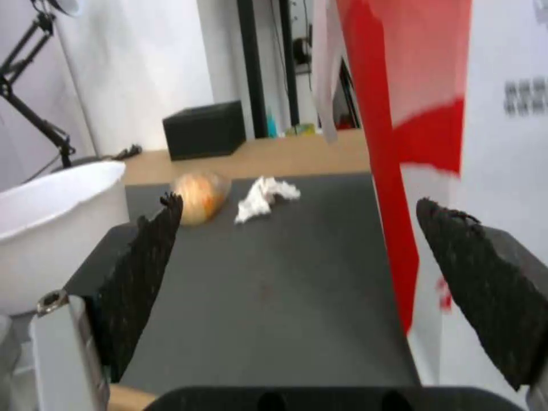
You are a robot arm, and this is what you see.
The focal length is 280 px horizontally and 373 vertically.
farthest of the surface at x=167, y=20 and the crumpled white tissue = the surface at x=167, y=20
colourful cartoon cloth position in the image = not found
